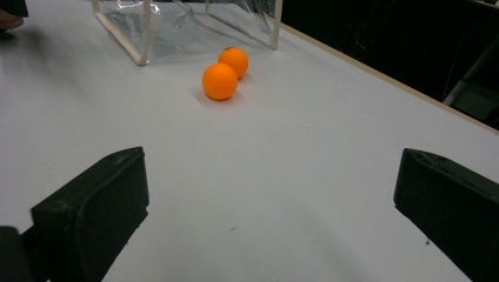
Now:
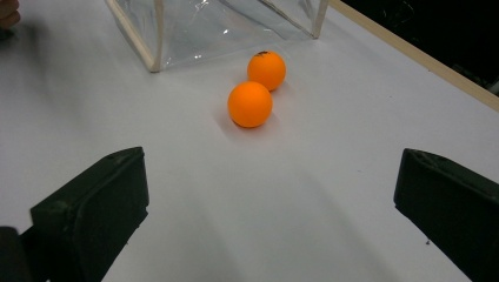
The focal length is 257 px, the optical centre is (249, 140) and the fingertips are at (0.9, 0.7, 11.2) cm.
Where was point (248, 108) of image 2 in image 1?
[219, 81]
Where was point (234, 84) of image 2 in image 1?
[207, 66]
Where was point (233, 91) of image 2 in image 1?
[206, 69]
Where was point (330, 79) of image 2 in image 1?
[285, 74]
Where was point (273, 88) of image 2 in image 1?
[239, 77]
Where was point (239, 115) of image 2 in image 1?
[211, 87]
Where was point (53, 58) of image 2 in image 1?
[53, 53]
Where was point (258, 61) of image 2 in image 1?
[226, 53]
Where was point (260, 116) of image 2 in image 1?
[229, 89]
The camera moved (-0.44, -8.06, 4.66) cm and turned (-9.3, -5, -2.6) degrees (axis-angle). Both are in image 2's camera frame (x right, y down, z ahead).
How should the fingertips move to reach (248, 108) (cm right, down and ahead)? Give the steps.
In image 1: (219, 81)
Lens distortion: small
Without the rotation = (219, 81) rotated by (9.3, 5, 2.6) degrees = (244, 35)
Parallax in y = 35 - 108 = -73 px
Pixels from centre = 35 - 140 = -105 px
Depth = (focal length * move down - pixels from centre * move ahead) / parallax = (257 * (-8.06) - (-105) * 4.66) / (-73) = (-2071.42 - (-489.3)) / (-73) = -1582.12 / (-73) = 21.7 cm
Right of the camera = (x - centre x) * depth / focal length = (248 - 249) * 21.7 / 257 = -0.1 cm
Down from the camera = (y - centre y) * depth / focal length = (108 - 140) * 21.7 / 257 = -2.7 cm
Offset = (right, down, depth) - fingertips = (-0.1, -2.7, 21.7) - (0.9, 0.7, 11.2) = (-1.0, -3.4, 10.5) cm
Would closing now pinch that exact spot? no
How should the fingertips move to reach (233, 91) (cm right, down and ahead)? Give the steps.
In image 1: (206, 69)
Lens distortion: small
Without the rotation = (206, 69) rotated by (9.3, 5, 2.6) degrees = (231, 21)
Parallax in y = 21 - 91 = -70 px
Pixels from centre = 21 - 140 = -119 px
Depth = (focal length * move down - pixels from centre * move ahead) / parallax = (257 * (-8.06) - (-119) * 4.66) / (-70) = (-2071.42 - (-554.54)) / (-70) = -1516.88 / (-70) = 21.7 cm
Right of the camera = (x - centre x) * depth / focal length = (233 - 249) * 21.7 / 257 = -1.4 cm
Down from the camera = (y - centre y) * depth / focal length = (91 - 140) * 21.7 / 257 = -4.1 cm
Offset = (right, down, depth) - fingertips = (-1.4, -4.1, 21.7) - (0.9, 0.7, 11.2) = (-2.3, -4.8, 10.5) cm
Would closing now pinch that exact spot? no
